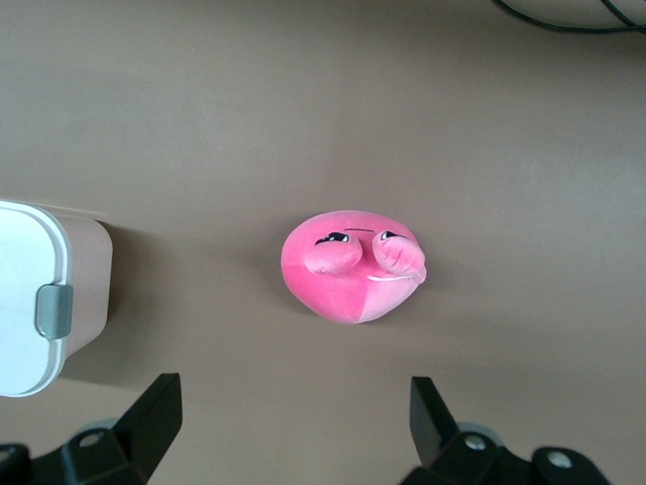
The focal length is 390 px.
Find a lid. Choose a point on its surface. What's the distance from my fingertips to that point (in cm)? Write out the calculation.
Where the fingertips would meet: pixel (299, 386), depth: about 16.4 cm
Lid: pixel (34, 243), depth: about 44.5 cm
Ahead = object depth - fingertip depth = 44.5 - 16.4 = 28.1 cm
Right of the fingertips: about -32.4 cm
Down from the fingertips: about -6.1 cm
Straight-line distance = sqrt(ahead^2 + right^2 + down^2) = sqrt(28.1^2 + (-32.4)^2 + (-6.1)^2) = 43.3 cm
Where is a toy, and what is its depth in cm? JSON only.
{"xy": [350, 263], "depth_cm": 40.3}
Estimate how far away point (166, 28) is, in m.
0.568
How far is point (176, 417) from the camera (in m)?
0.151
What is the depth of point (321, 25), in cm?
55.6
